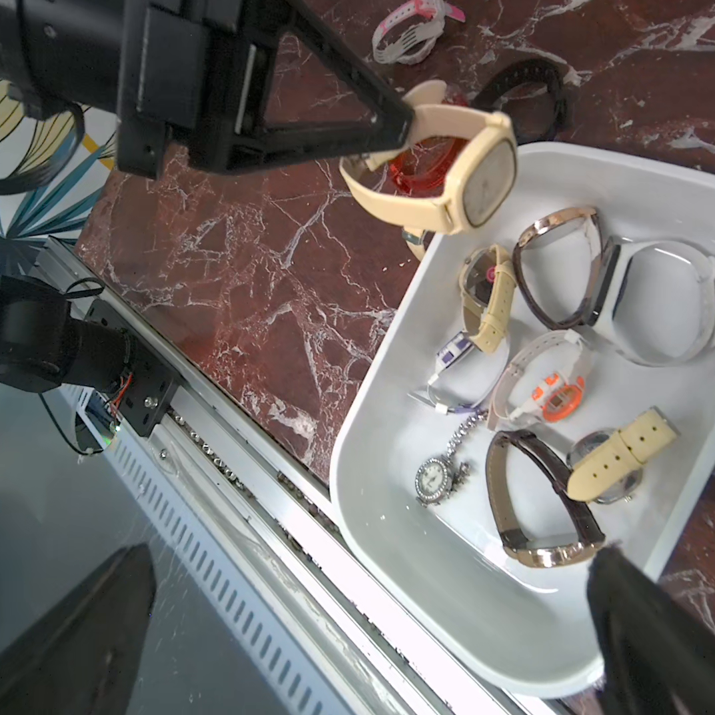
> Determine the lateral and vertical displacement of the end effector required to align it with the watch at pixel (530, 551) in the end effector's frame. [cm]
9 centimeters right; 12 centimeters down
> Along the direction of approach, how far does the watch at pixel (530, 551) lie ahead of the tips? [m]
~0.10 meters
